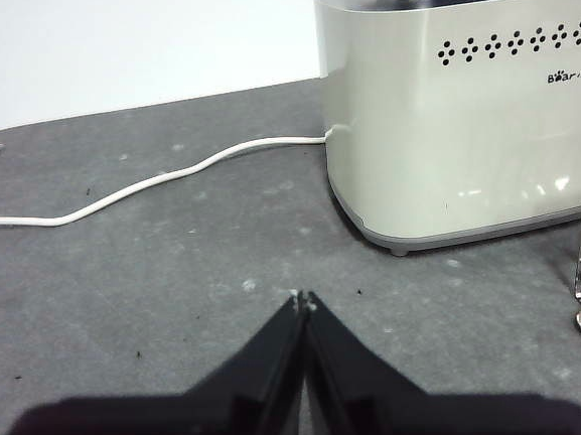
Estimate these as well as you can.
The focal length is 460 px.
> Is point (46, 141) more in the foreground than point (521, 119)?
nope
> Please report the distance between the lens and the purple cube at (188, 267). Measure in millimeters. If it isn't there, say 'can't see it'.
can't see it
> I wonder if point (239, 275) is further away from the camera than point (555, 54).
yep
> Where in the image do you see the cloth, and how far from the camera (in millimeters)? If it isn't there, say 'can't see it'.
can't see it
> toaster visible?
yep
